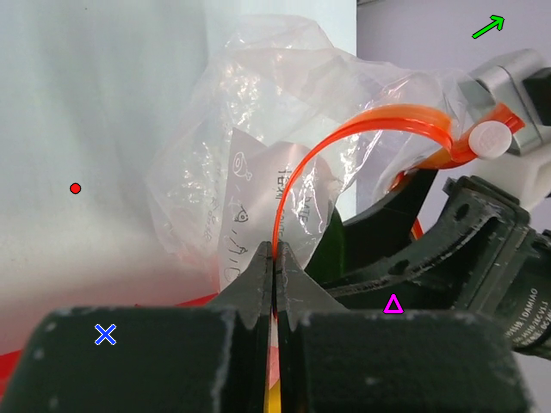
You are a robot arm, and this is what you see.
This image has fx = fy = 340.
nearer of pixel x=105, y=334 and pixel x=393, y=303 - Pixel x=105, y=334.
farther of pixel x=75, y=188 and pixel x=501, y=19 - Pixel x=501, y=19.
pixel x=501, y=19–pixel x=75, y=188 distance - 66.5 cm.
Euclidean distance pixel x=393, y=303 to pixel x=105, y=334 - 14.8 cm.
